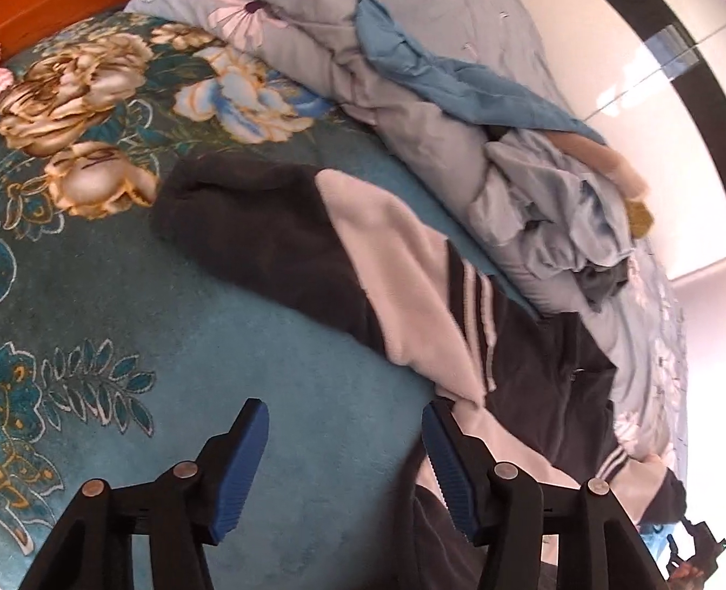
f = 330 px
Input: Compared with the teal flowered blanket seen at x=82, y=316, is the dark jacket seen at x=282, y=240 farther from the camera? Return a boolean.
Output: True
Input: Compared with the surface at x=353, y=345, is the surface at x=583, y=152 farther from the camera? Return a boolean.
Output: True
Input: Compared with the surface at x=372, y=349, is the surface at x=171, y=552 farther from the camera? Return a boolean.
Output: False
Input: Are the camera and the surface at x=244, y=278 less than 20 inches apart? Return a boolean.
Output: True
